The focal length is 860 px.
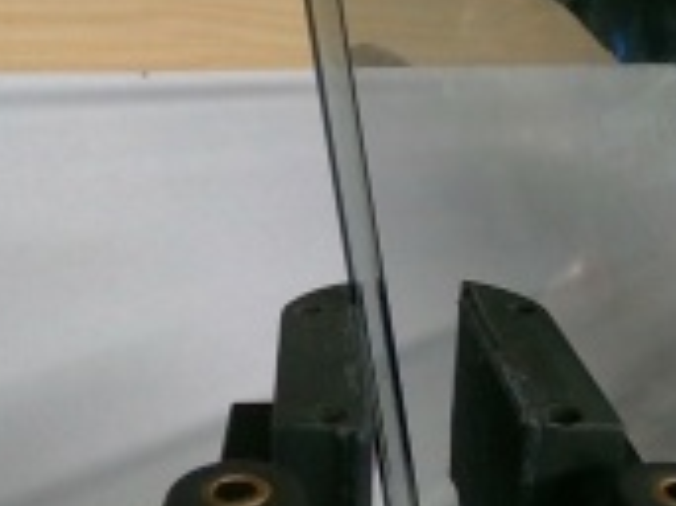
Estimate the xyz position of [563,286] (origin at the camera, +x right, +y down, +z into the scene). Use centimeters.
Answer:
(4.2, 0.7, 16.2)

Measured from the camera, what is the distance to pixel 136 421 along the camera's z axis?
164 millimetres

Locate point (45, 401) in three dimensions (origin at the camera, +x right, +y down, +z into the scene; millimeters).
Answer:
(-54, 28, 157)

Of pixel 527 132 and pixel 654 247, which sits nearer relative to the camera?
pixel 527 132

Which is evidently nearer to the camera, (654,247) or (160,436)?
(160,436)

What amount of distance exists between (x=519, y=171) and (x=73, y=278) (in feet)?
0.307

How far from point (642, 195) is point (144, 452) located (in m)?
0.117

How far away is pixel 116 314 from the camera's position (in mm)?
179

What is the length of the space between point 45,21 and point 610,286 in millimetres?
193

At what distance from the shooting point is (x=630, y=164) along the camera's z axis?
0.186 m

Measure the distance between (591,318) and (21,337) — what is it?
11.0 cm

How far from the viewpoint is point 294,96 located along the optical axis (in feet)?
0.908

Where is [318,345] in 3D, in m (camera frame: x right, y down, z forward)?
(-0.002, 0.010, 0.092)

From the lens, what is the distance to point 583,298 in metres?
0.166

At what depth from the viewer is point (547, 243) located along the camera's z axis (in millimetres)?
160

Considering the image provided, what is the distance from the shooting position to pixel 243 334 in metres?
0.195

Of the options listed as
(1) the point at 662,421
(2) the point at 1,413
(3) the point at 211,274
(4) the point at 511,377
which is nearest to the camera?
(4) the point at 511,377

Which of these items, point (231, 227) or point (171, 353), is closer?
point (171, 353)

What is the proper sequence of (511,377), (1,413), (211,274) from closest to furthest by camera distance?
(511,377), (1,413), (211,274)

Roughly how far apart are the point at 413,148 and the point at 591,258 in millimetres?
65

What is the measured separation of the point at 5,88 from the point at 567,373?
169mm

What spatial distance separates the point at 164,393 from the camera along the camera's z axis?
172mm

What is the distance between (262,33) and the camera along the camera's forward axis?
339 mm
